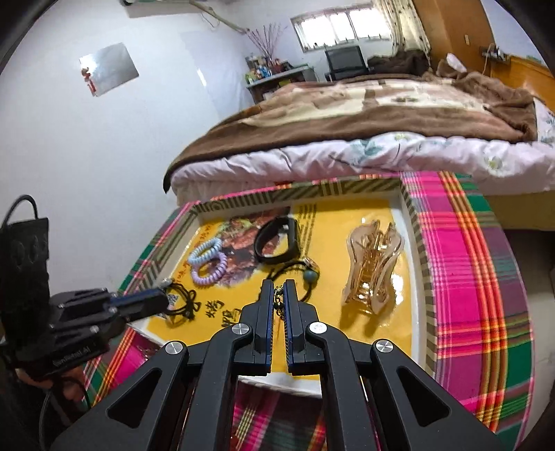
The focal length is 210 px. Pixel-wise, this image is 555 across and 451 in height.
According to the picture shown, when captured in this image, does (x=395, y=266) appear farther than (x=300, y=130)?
No

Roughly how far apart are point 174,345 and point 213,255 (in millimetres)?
205

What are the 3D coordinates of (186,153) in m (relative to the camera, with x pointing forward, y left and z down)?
(0.795, 0.375, -0.334)

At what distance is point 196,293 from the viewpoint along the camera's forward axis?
0.242 metres

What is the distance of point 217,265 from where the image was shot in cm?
26.5

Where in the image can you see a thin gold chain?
[278,301]

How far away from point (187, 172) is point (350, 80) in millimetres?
1450

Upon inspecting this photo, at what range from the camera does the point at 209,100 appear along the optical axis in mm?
1671

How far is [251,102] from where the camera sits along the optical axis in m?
2.210

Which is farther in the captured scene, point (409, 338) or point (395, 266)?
point (395, 266)

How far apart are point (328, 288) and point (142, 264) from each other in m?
0.341

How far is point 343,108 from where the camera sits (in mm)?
748

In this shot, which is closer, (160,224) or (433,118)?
(433,118)

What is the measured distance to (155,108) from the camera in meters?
1.215

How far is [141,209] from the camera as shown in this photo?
1.244 meters

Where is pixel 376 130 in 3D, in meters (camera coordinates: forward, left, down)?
(0.512, -0.287, -0.293)

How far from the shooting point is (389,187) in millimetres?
230

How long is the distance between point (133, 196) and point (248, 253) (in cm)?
132.5
